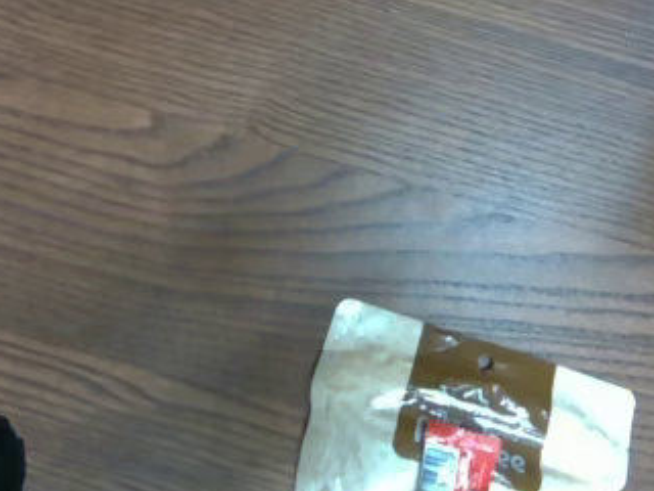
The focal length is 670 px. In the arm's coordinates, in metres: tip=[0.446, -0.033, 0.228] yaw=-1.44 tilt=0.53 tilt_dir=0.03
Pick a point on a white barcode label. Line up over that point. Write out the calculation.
White barcode label: pixel (438, 467)
Spot straight below the gripper: (337, 323)
Offset right in the image ≈ 0.047 m
Offset up in the image ≈ -0.065 m
Image right, in the arm's axes = (cos(yaw), sin(yaw)) = (cos(-1.44), sin(-1.44)) = (0.130, -0.991)
Image up, in the arm's axes = (-sin(yaw), cos(yaw)) = (0.991, 0.130)
Move = offset right * image right + offset up * image up = 0.047 * (0.130, -0.991) + (-0.065) * (0.991, 0.130) = (-0.058, -0.055) m
Target = tip + move = (0.446, -0.033) + (-0.058, -0.055) = (0.388, -0.088) m
Length of the move = sqrt((-0.058)^2 + (-0.055)^2) = 0.080 m
Lined up before the move (within 0.02 m)? 0.080 >= 0.02, so no
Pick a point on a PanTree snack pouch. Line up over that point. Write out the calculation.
PanTree snack pouch: pixel (407, 375)
Spot straight below the gripper: (337, 323)
Offset right in the image ≈ 0.035 m
Offset up in the image ≈ -0.025 m
Image right, in the arm's axes = (cos(yaw), sin(yaw)) = (cos(-1.44), sin(-1.44)) = (0.130, -0.991)
Image up, in the arm's axes = (-sin(yaw), cos(yaw)) = (0.991, 0.130)
Move = offset right * image right + offset up * image up = 0.035 * (0.130, -0.991) + (-0.025) * (0.991, 0.130) = (-0.020, -0.038) m
Target = tip + move = (0.446, -0.033) + (-0.020, -0.038) = (0.426, -0.071) m
Length of the move = sqrt((-0.020)^2 + (-0.038)^2) = 0.043 m
Lined up before the move (within 0.02 m)? 0.043 >= 0.02, so no
